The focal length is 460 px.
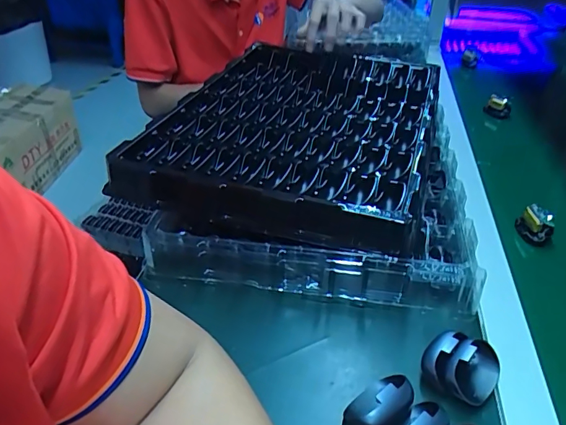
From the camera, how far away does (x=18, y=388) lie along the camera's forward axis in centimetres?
20.0

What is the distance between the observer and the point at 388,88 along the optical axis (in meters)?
0.736

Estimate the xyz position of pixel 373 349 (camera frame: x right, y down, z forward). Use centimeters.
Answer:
(8.2, 12.5, 41.9)

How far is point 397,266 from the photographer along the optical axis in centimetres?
43.0

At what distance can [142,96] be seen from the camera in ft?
3.272

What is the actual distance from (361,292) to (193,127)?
325mm

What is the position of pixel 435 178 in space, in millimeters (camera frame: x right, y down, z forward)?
(204, -46, 612)

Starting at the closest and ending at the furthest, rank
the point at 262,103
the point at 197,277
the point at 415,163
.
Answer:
1. the point at 197,277
2. the point at 415,163
3. the point at 262,103

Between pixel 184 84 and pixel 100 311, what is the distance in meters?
0.814

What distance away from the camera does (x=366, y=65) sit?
81.9 centimetres

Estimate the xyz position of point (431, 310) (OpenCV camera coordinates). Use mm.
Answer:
(140, 92, 433)

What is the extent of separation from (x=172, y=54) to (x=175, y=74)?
4.0 cm

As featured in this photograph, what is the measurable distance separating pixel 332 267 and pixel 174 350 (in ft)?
0.583

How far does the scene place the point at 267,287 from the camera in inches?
17.96

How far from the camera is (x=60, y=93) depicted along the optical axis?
7.842 feet

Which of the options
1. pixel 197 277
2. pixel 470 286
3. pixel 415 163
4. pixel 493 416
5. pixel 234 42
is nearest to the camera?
pixel 493 416

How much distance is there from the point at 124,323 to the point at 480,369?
0.941 feet

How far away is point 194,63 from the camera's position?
3.465 feet

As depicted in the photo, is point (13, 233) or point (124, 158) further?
point (124, 158)

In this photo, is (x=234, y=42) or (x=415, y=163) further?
(x=234, y=42)

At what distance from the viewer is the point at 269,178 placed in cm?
51.9

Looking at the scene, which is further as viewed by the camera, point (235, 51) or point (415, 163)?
point (235, 51)

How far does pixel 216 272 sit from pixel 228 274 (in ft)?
0.041
